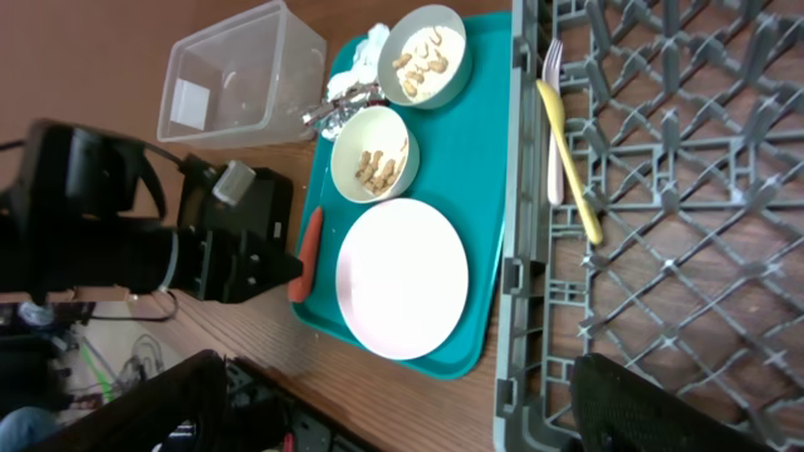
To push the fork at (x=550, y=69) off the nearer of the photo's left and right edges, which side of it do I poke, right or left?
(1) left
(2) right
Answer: 1
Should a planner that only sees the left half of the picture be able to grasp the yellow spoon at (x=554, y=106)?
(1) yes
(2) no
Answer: 2
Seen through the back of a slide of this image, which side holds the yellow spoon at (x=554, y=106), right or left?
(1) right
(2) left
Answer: 2
